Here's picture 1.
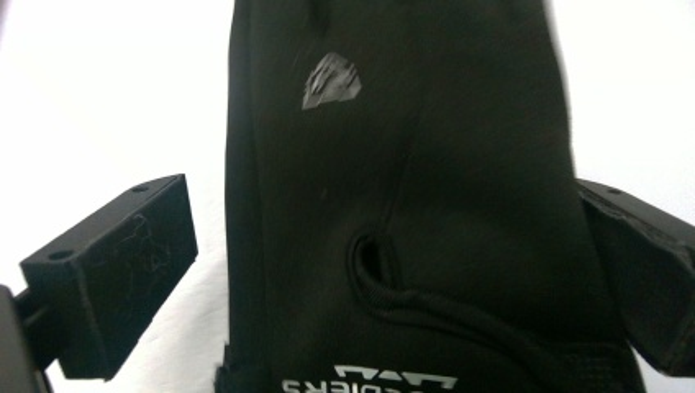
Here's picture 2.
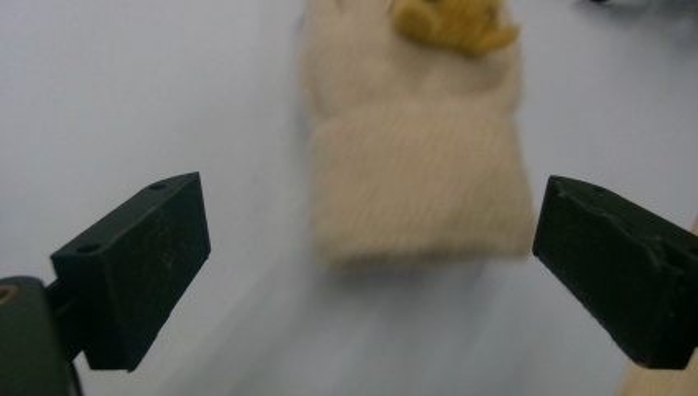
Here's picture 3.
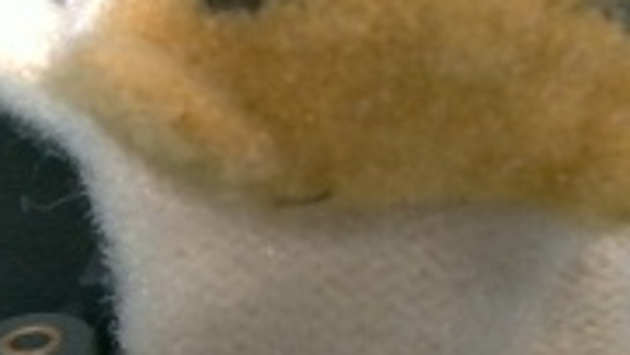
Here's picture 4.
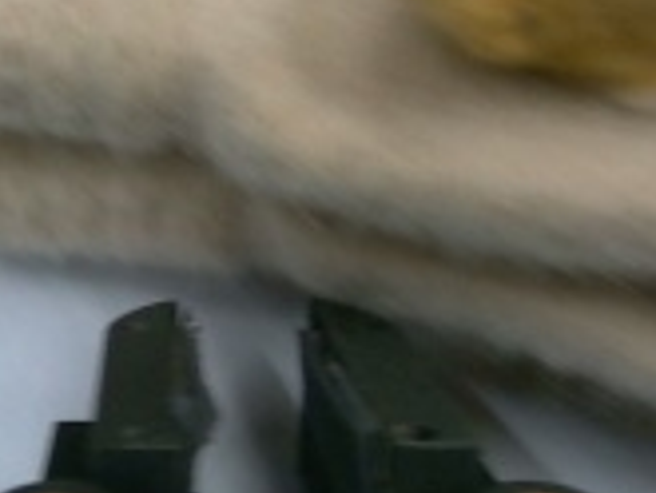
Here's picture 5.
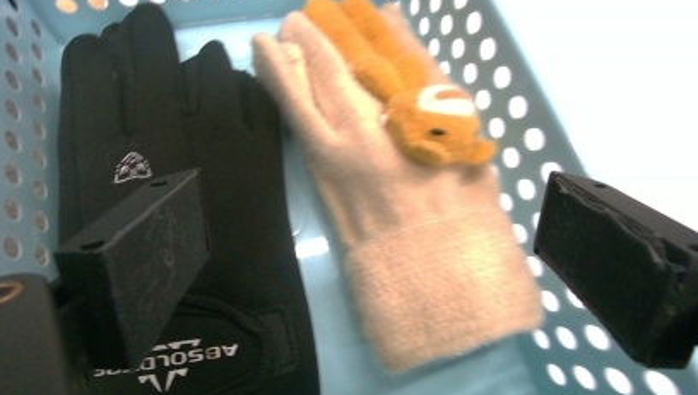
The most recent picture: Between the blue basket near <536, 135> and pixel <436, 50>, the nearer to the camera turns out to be the blue basket near <536, 135>.
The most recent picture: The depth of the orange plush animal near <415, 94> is 6.0 inches.
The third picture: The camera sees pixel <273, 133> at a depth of 2.8 inches.
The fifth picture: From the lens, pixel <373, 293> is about 5.8 inches away.
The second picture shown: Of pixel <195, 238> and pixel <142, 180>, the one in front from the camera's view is pixel <195, 238>.
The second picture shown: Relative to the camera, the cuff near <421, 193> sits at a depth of 4.7 inches.
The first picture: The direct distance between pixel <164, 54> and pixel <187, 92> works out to 0.9 inches.
